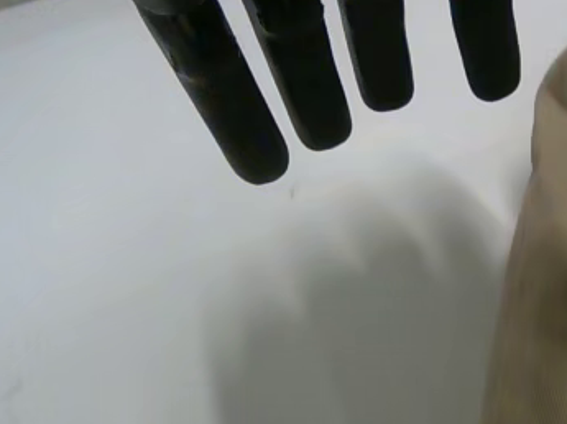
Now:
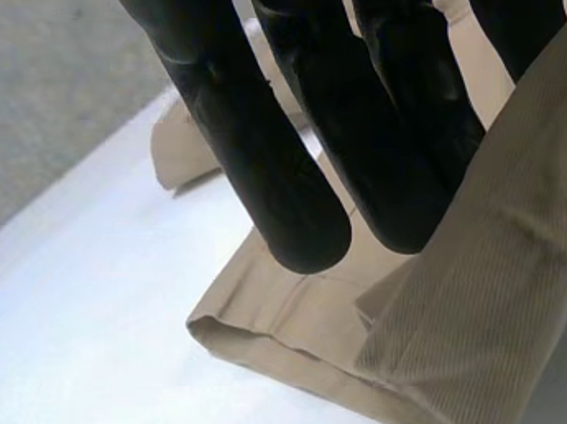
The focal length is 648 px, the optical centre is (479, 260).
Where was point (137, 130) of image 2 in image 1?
out of view
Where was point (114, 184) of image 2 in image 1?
[40, 39]
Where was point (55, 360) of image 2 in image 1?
out of view
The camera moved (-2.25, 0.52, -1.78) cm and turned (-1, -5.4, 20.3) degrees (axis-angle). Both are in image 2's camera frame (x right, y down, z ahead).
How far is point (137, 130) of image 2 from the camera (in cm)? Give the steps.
Same point in image 1: out of view, so can't triangulate
Estimated depth ≈ 62.0 cm
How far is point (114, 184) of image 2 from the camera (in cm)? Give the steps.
Same point in image 1: (40, 39)
Lens distortion: too large to triangulate
Estimated depth ≈ 54.0 cm
